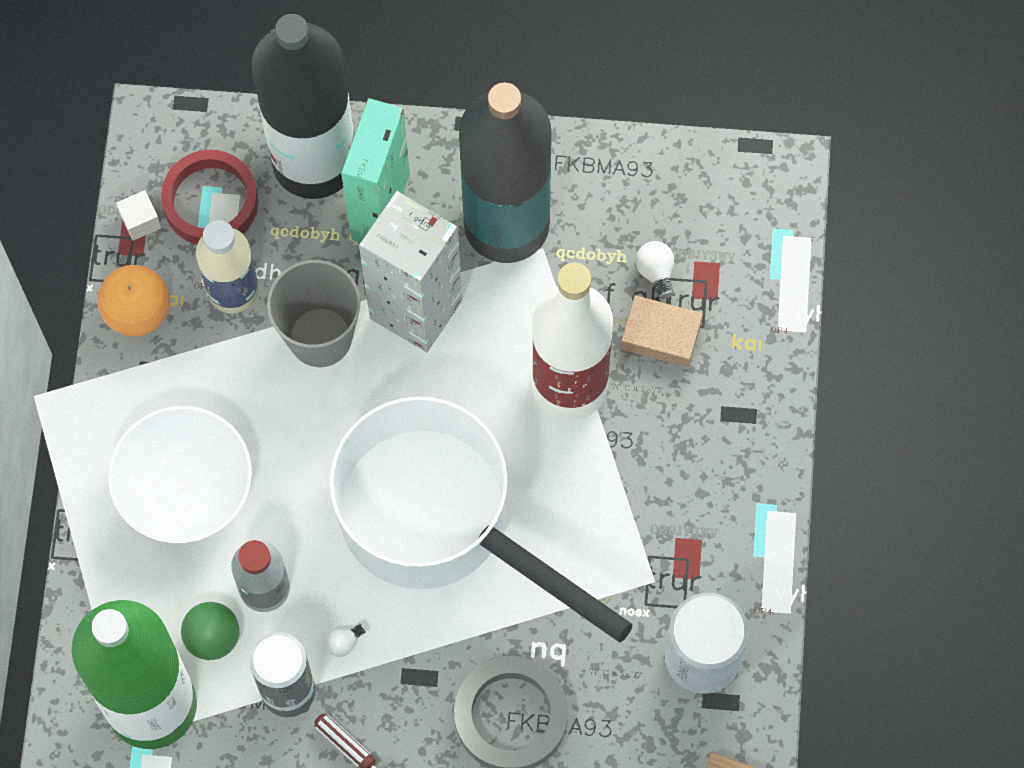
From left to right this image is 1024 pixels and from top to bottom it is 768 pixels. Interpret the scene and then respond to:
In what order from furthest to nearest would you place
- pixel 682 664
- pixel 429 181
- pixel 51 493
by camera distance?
1. pixel 51 493
2. pixel 429 181
3. pixel 682 664

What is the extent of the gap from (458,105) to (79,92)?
20.60 inches

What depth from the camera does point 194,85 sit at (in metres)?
4.12

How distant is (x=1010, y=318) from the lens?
4.01 m

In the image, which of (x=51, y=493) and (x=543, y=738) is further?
(x=51, y=493)

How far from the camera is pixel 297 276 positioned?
295.3 cm

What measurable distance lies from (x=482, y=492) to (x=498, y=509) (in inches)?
4.04

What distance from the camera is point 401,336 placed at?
3.01m

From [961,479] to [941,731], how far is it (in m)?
0.34

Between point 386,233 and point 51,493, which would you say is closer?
point 386,233

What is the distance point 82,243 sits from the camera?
405.1 cm

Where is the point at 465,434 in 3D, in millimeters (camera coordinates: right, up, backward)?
(-46, -50, -2951)

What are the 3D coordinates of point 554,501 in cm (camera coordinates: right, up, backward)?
(4.2, -11.6, -296.0)

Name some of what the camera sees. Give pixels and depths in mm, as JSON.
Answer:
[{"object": "bottle", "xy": [227, 267], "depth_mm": 2920}, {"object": "ball", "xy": [210, 631], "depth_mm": 2862}]

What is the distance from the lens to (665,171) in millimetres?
3073

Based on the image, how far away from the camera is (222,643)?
286.8 centimetres

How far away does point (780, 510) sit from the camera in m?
2.96

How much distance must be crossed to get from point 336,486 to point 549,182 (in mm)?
363
